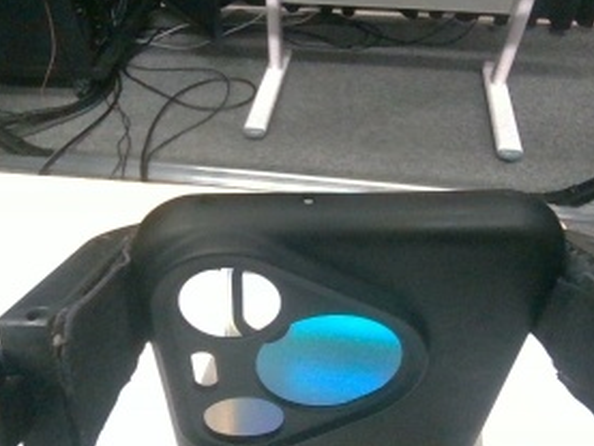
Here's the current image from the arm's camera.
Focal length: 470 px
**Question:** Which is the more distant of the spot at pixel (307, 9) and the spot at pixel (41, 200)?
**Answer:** the spot at pixel (307, 9)

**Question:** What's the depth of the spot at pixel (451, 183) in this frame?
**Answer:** 129 centimeters

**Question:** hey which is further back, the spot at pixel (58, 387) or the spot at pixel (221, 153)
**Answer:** the spot at pixel (221, 153)

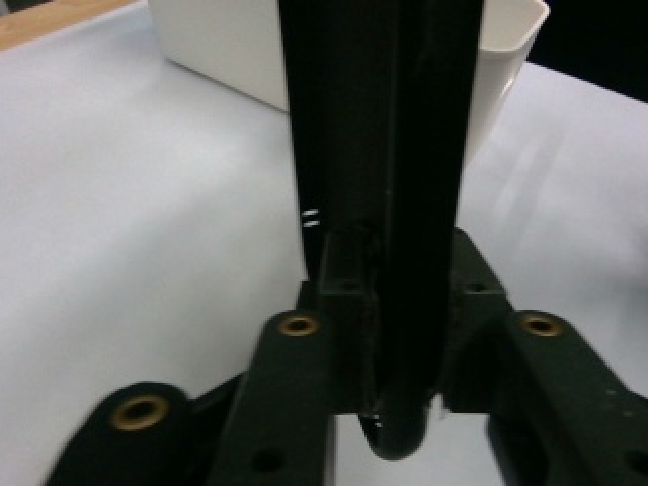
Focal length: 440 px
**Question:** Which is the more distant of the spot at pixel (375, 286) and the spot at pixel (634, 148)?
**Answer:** the spot at pixel (634, 148)

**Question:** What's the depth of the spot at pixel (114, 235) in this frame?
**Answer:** 24 centimeters

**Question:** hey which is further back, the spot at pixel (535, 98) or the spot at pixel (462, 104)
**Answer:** the spot at pixel (535, 98)

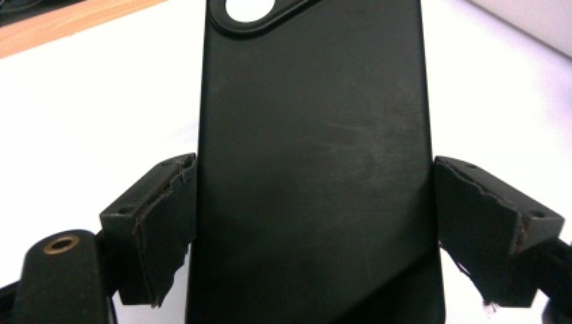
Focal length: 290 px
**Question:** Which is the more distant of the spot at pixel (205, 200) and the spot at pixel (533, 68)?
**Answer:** the spot at pixel (533, 68)

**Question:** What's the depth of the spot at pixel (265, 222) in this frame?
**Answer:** 10 centimeters

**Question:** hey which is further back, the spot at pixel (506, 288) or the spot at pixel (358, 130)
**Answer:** the spot at pixel (358, 130)

